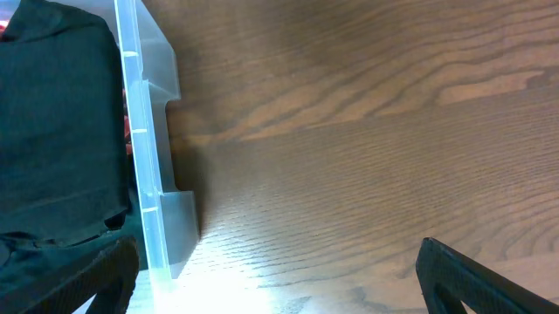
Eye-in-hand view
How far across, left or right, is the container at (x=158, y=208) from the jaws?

left 7.7 centimeters

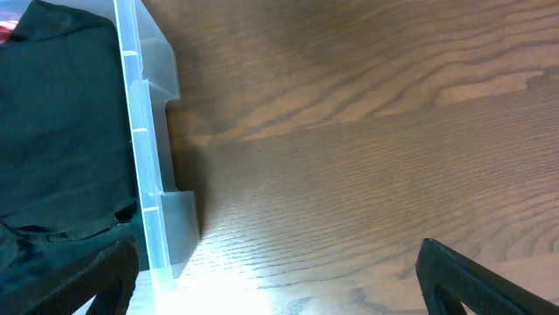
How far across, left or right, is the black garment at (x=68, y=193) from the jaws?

left 17.5 centimeters

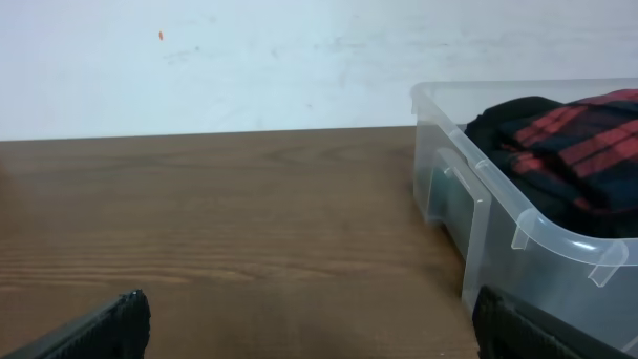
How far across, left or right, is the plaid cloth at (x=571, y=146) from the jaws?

right 21.0 centimeters

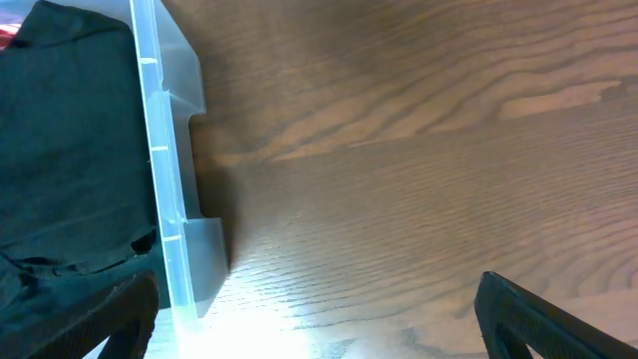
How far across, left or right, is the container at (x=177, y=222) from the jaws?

left 7.9 centimeters

